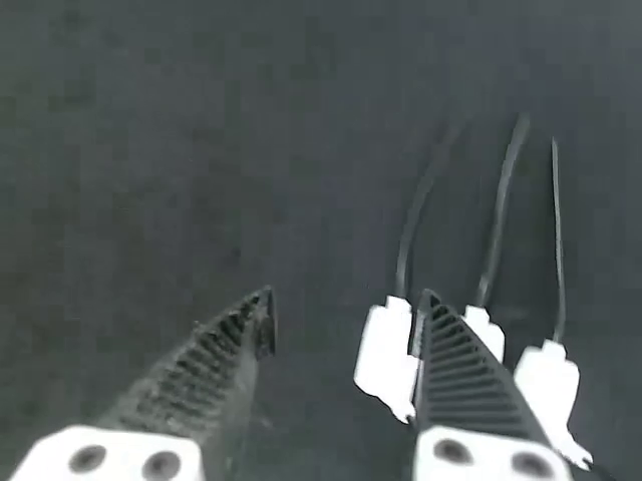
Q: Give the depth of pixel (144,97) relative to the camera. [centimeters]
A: 27.7 centimeters
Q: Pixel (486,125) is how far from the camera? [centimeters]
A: 29.3 centimeters
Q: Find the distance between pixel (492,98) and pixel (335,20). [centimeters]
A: 11.2 centimeters
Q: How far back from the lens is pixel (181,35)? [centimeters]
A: 28.0 centimeters
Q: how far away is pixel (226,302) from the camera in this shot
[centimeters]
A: 27.3 centimeters
